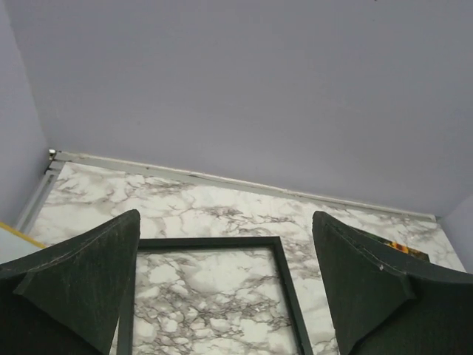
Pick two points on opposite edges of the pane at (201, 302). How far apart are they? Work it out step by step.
Real size ~ 29.7 cm
Opposite edges: (135, 302), (283, 302)
Size in the image = 283 - 135 = 148 px
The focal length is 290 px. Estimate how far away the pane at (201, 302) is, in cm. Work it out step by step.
Distance from the camera = focal length * real size / size in the image = 290 * 29.7 / 148 = 58.2 cm
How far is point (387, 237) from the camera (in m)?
0.824
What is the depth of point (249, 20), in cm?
48.9
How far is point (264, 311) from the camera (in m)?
0.586
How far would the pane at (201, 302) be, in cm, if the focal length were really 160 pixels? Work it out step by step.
Distance from the camera = focal length * real size / size in the image = 160 * 29.7 / 148 = 32.1 cm
